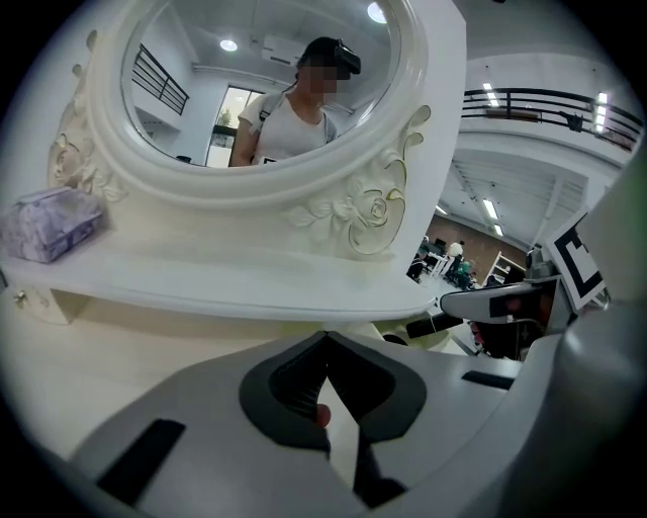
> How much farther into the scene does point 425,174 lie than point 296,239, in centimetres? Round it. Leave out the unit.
6
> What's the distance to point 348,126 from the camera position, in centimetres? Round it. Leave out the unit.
17
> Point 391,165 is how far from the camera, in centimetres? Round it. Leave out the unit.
21
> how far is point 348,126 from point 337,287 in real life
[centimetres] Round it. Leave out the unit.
22
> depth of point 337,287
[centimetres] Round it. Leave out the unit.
18
